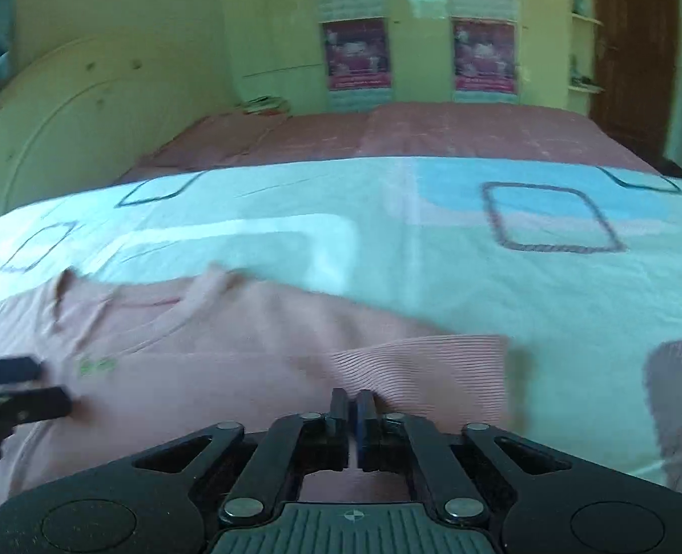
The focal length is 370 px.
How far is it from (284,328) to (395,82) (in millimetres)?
2225

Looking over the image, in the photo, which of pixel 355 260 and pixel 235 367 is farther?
pixel 355 260

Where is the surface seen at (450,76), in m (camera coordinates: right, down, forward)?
(0.629, -1.206, 1.940)

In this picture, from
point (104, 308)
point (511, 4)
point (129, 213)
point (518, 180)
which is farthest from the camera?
point (511, 4)

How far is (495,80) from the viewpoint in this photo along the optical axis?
1.886 metres

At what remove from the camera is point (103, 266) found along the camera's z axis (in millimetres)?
295

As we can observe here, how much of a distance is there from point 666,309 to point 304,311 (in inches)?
8.97

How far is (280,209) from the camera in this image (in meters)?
0.316

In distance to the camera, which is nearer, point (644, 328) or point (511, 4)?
point (644, 328)

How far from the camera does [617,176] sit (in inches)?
12.43

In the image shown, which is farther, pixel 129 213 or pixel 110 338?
pixel 129 213

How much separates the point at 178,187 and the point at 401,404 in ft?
1.225

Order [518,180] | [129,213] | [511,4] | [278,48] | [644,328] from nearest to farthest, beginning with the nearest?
[644,328] < [518,180] < [129,213] < [511,4] < [278,48]

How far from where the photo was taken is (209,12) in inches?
69.13

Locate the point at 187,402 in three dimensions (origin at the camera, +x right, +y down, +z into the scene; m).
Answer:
(-0.075, 0.059, 0.164)

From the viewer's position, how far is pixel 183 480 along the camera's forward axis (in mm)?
59

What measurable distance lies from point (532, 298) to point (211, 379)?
18.1 centimetres

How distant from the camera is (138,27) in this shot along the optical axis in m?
1.220

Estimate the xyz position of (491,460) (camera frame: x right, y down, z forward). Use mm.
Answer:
(31, 38, 66)

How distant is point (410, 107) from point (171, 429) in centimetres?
161.6

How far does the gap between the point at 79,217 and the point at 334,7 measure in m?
2.074

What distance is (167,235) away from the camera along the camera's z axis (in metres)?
0.316

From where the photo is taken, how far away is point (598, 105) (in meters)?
2.097
